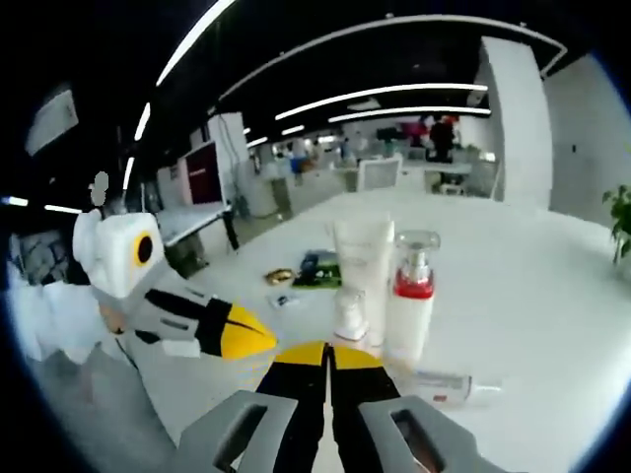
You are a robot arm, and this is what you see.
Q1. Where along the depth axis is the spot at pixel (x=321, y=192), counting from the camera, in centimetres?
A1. I'd say 275.6 cm.

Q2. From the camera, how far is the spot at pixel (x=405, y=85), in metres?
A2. It's 2.711 m away.

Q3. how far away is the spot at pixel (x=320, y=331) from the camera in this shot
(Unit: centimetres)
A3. The spot at pixel (x=320, y=331) sits about 29.7 cm away.

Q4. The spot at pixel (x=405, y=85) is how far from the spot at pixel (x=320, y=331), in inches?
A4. Just about 160.6 in.

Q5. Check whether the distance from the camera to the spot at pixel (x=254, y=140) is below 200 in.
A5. yes

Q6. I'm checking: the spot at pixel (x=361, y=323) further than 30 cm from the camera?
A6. no

